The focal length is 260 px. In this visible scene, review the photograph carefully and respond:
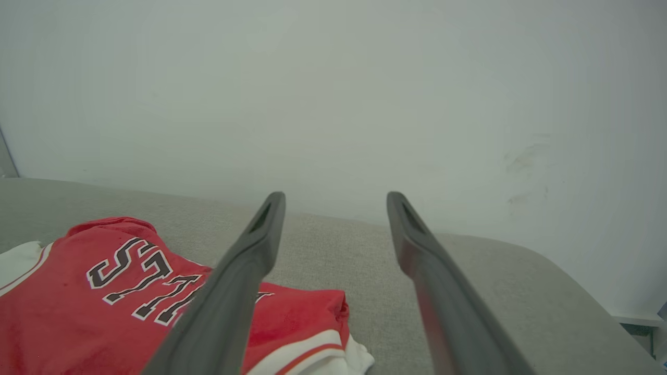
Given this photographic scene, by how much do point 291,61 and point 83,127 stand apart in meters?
0.576

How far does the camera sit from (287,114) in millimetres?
553

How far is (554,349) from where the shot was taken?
0.772ft

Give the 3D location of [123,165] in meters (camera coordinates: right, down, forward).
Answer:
(-0.545, -0.048, 0.650)

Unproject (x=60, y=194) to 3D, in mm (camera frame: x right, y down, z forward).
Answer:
(-466, 18, 414)

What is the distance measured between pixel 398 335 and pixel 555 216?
1.856 feet

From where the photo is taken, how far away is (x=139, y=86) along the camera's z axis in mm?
568

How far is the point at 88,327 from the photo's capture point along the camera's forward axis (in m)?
0.181

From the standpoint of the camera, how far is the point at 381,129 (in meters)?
0.542

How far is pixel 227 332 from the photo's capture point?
2.37 inches

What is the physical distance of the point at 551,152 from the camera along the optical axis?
0.518 meters

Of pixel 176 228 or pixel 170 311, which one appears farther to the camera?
pixel 176 228

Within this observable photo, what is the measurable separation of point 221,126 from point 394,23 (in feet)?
1.380

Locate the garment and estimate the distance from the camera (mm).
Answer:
(77, 312), 189 mm

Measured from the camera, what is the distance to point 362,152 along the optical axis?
1.849 feet

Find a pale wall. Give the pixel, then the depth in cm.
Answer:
[334,77], 51.5 cm

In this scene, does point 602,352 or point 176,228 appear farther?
point 176,228

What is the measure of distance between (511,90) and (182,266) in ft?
2.018
